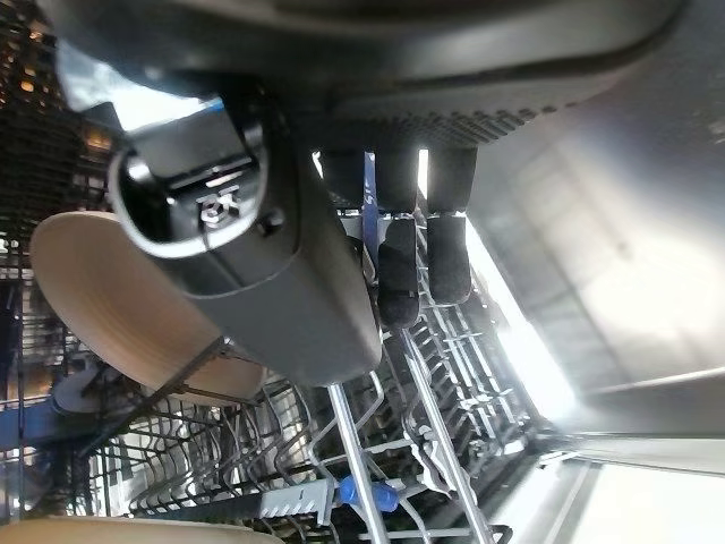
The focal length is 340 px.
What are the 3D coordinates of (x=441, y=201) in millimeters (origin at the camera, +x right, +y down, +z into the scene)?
(28, -29, 122)

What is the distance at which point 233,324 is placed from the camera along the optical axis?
0.06 meters

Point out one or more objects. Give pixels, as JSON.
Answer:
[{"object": "plate", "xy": [113, 294]}]

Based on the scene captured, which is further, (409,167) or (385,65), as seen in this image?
(409,167)

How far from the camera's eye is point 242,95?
4.7 cm

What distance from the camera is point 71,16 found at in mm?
36

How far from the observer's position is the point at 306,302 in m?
0.06

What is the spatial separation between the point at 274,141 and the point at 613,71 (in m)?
0.05

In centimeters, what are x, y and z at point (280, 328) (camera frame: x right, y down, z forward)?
(-1.6, 0.9, 6.4)

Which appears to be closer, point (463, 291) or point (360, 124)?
point (360, 124)

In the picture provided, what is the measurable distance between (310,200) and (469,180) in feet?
0.25

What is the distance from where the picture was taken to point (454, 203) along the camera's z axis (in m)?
0.12

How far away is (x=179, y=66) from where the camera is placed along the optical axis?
0.147 ft

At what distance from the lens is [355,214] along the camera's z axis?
129 millimetres

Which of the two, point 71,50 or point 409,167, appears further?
point 409,167

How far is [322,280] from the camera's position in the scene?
62 mm

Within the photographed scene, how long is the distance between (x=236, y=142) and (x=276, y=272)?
0.063 feet
